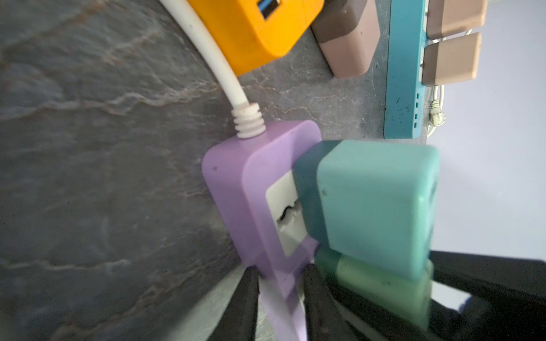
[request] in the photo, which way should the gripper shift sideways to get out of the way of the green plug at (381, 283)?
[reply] left
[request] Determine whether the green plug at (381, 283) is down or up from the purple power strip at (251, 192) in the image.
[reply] down
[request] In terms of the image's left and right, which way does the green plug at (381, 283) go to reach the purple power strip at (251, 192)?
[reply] left
